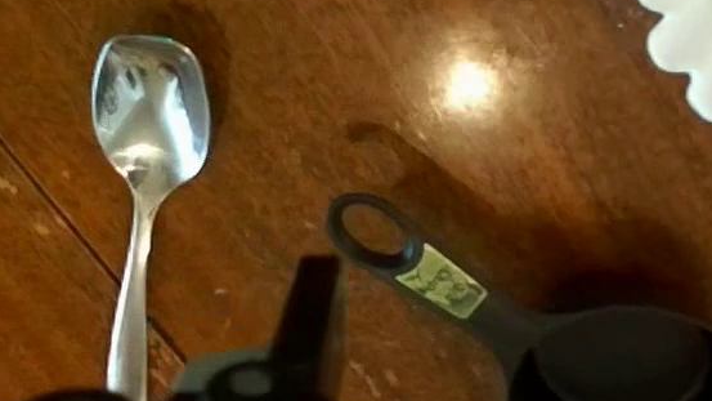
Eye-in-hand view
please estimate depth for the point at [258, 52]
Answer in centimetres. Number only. 31.3
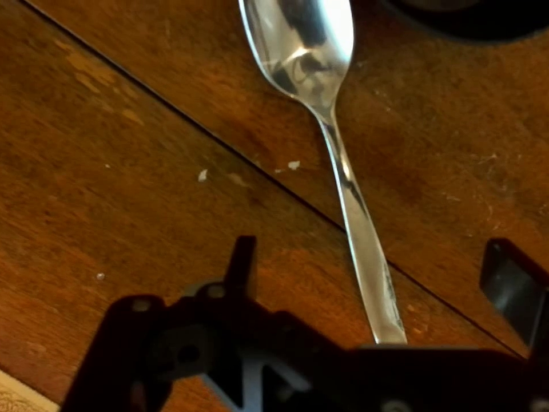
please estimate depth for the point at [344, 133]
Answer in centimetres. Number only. 18.3
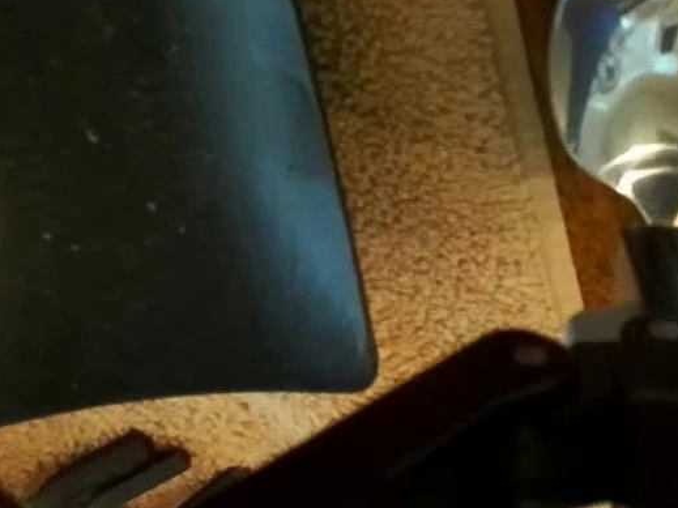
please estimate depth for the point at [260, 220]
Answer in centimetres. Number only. 17.9
